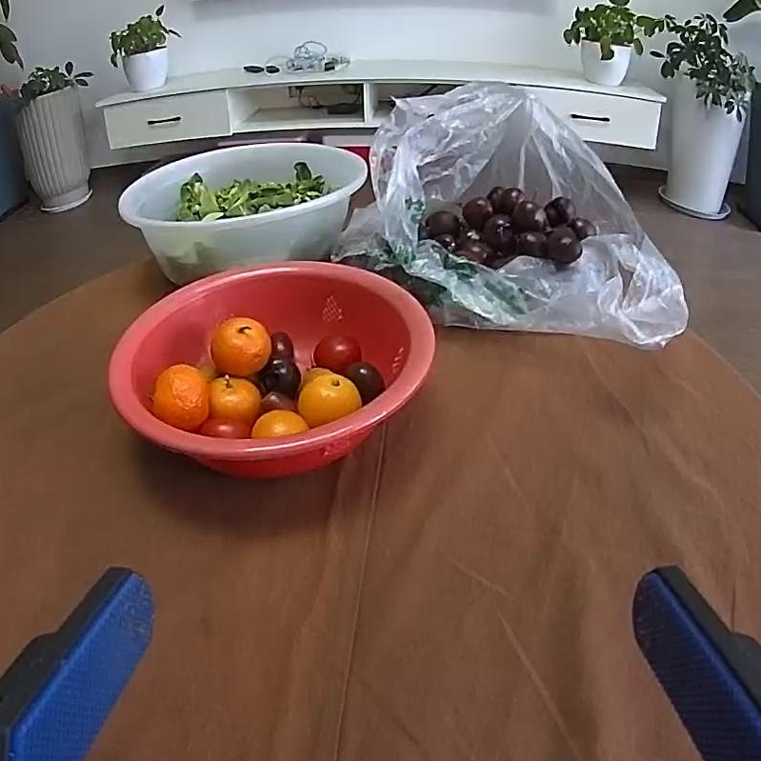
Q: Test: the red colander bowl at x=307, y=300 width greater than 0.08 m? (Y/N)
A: Y
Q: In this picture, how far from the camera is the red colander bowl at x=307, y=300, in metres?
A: 0.41
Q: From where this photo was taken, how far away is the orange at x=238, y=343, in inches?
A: 14
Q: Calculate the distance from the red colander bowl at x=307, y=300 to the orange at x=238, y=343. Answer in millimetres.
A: 81
